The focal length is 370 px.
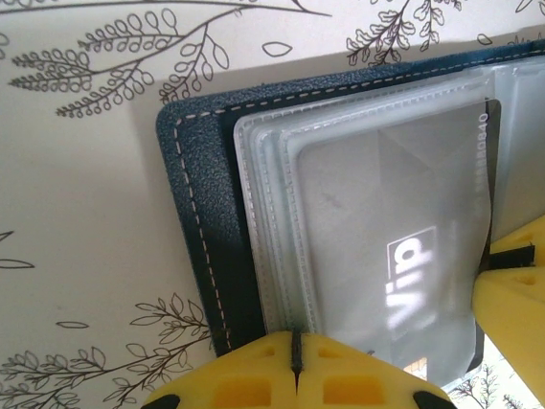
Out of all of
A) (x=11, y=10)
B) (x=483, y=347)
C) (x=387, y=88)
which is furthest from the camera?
(x=483, y=347)

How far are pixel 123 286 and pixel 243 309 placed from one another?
1.05 inches

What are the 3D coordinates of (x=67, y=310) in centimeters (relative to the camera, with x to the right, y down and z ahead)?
(-4.2, 2.2, 7.8)

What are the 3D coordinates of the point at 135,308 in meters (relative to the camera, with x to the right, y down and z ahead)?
(-0.030, 0.023, 0.083)

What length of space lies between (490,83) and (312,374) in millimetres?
83

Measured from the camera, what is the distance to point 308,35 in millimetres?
83

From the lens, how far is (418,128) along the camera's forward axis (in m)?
0.085

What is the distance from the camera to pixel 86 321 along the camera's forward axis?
0.080m

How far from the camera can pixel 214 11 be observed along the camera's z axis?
0.075 m

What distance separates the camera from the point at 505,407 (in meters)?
0.146

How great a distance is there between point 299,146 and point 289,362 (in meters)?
0.043

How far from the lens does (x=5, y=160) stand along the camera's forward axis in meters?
0.068

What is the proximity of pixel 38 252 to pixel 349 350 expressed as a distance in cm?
6.5

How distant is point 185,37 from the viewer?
0.074 m

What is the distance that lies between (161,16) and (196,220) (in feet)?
0.130

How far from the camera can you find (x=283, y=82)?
8.3cm

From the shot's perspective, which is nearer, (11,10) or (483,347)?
(11,10)

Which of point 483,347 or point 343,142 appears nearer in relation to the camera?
point 343,142

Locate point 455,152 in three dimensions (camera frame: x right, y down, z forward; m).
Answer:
(0.046, -0.013, 0.092)

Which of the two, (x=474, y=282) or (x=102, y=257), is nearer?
(x=102, y=257)

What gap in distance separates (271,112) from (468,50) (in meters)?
0.061

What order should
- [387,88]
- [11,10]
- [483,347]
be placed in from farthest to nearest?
[483,347] > [387,88] > [11,10]

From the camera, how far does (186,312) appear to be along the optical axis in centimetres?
8.7
